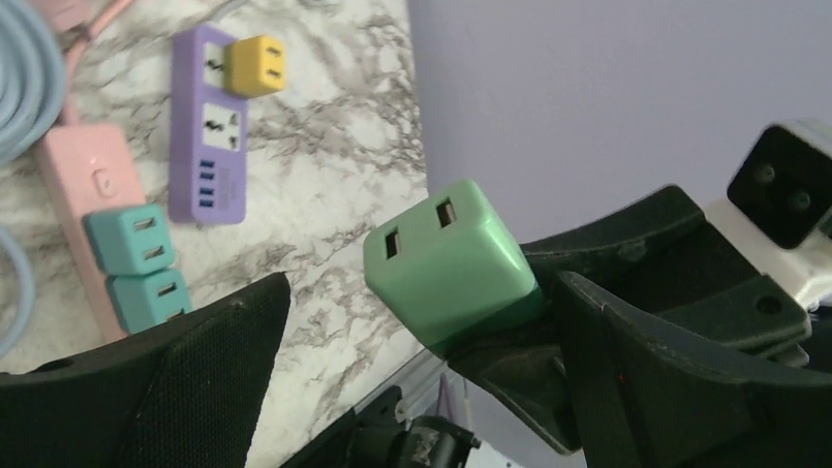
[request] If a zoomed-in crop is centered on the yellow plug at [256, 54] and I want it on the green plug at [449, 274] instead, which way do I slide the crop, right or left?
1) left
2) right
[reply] 2
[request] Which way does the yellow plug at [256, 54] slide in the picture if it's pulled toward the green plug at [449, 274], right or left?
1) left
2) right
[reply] 2
